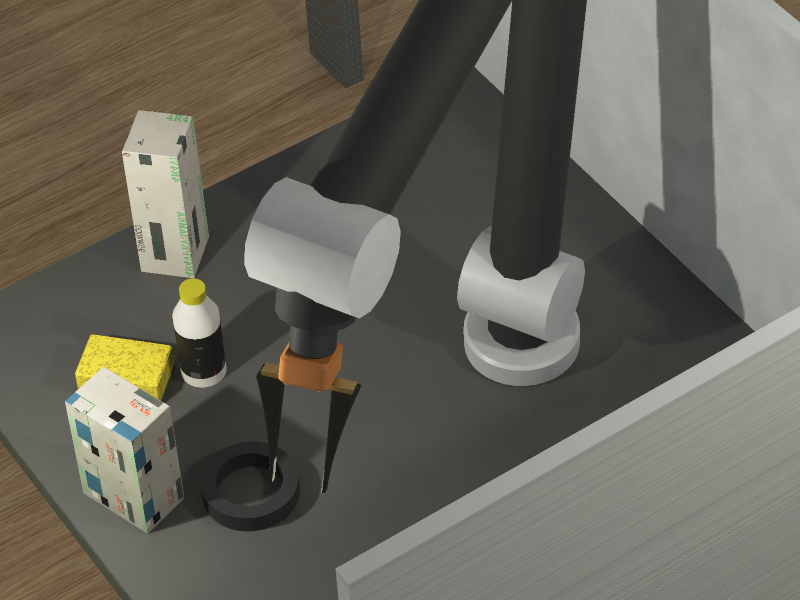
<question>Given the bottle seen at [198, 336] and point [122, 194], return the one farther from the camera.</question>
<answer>Point [122, 194]</answer>
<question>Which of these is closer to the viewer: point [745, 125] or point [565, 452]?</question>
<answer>Point [565, 452]</answer>
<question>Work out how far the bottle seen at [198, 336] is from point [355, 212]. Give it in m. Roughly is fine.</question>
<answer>Around 0.6 metres</answer>
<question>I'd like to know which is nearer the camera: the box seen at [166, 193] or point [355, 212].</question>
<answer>Point [355, 212]</answer>
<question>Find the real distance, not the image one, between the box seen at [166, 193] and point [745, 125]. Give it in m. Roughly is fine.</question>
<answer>Around 0.7 metres</answer>
